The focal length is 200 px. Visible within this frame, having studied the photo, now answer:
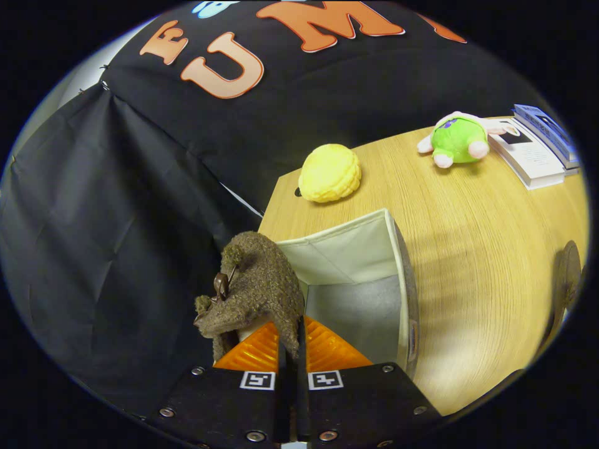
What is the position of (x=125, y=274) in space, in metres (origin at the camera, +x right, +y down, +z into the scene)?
(-0.663, 0.212, 0.548)

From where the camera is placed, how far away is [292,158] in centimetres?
81.5

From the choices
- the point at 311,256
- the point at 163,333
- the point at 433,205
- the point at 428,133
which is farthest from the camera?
the point at 163,333

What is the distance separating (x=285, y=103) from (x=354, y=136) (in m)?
0.28

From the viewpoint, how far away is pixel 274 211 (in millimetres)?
686

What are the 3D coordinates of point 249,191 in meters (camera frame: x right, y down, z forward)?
(-0.258, -0.200, 1.025)

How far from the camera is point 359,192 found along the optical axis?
0.48 m

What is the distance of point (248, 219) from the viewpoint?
108.4 cm

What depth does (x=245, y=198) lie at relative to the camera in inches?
42.29

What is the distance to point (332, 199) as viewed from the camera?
1.575ft

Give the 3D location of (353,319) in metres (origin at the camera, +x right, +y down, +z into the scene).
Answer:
(0.083, 0.164, 0.271)

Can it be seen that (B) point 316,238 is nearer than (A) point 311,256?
Yes

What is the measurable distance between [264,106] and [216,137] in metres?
0.28

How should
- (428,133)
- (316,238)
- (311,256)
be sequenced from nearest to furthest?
1. (316,238)
2. (311,256)
3. (428,133)

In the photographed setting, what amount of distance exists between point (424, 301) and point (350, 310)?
0.384 feet

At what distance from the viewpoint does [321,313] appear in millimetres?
309

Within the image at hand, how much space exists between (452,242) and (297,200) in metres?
0.47

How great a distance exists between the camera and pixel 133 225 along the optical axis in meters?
0.62

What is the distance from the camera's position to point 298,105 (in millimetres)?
608

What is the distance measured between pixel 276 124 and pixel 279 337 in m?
0.79

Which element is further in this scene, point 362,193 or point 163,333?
point 163,333

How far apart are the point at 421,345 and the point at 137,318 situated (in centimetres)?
89.2
